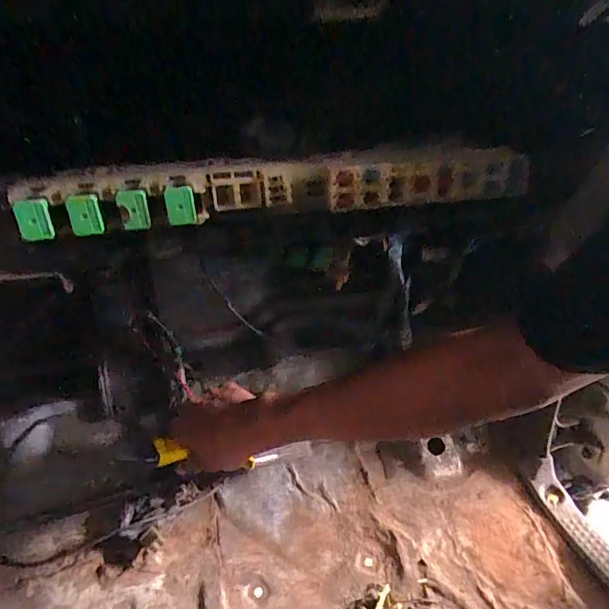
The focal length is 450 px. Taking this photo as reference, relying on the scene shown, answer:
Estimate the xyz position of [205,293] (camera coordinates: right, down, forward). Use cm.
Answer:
(-14.4, -1.5, 65.6)

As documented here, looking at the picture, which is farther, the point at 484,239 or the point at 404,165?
the point at 484,239

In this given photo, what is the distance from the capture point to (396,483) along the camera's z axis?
0.604m

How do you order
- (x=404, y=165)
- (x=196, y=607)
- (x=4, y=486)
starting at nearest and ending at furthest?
(x=404, y=165)
(x=196, y=607)
(x=4, y=486)

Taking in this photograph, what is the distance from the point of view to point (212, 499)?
1.903 ft

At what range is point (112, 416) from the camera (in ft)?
1.999

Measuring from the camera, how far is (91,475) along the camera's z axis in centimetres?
58.9

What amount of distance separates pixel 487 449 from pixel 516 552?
13.4 centimetres

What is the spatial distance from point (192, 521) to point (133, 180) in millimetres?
455

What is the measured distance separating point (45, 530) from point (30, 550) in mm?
24

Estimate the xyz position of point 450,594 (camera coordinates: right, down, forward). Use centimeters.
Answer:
(16.3, 32.3, 48.4)

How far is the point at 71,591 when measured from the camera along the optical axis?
502 millimetres

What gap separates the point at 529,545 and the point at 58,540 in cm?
57.1

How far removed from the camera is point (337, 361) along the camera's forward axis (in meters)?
0.648

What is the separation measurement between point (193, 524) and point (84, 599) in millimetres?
131

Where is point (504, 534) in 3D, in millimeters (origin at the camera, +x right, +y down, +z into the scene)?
(250, 288, 543)

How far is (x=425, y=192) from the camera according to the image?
28.5 centimetres

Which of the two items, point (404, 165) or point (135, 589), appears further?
point (135, 589)

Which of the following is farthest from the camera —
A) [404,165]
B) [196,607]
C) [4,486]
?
[4,486]

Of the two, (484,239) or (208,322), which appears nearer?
(484,239)

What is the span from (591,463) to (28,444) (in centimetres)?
80.8

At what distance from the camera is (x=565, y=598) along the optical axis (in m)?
0.475

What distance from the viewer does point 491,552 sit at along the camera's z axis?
1.725 ft
